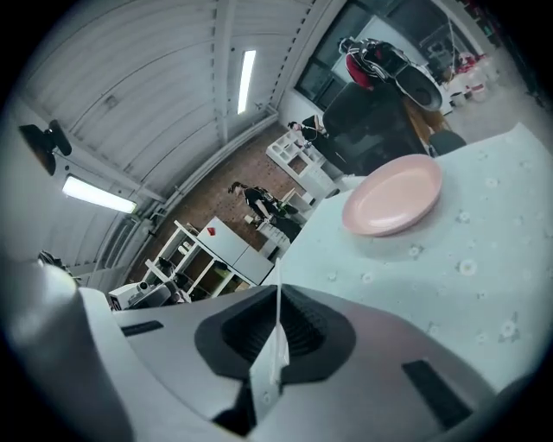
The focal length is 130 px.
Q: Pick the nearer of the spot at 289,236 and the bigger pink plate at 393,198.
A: The bigger pink plate at 393,198 is in front.
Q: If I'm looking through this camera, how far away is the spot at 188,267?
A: Around 2.48 metres.
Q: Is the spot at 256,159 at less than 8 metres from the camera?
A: yep
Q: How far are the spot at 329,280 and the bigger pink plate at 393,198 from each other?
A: I'd say 0.23 metres.
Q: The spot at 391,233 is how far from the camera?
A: Roughly 0.19 metres.
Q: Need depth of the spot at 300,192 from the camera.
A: Approximately 3.52 metres.
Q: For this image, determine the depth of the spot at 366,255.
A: Maybe 0.21 metres.
